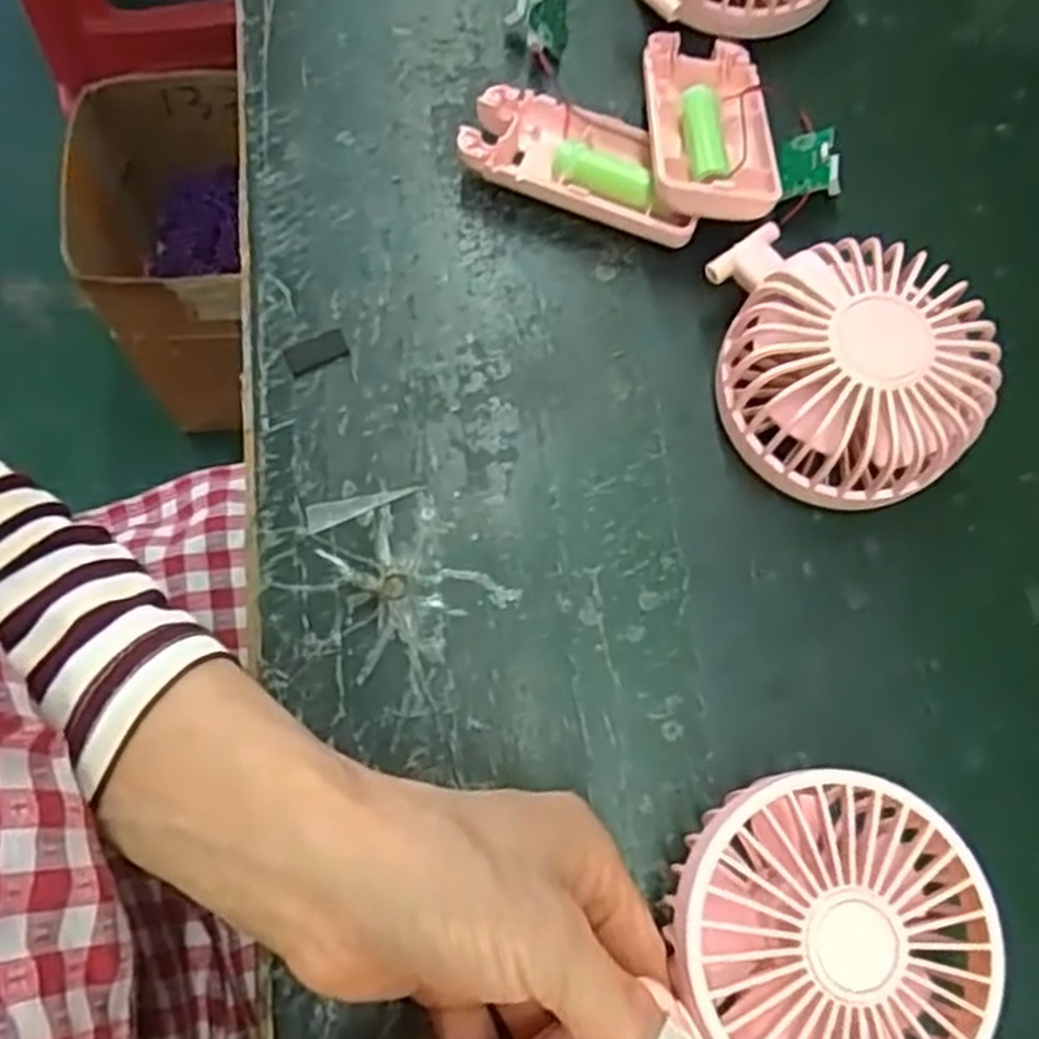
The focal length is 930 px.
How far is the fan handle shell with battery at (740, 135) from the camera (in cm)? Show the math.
Edges: (716, 40), (733, 221)
Physical size ≈ 6.9 cm
Size in pixels = √((733 - 716)² + (221 - 40)²) = 182 px
Depth = focal length × physical size / size in pixels = 930 × 6.9 / 182 = 35.3 cm
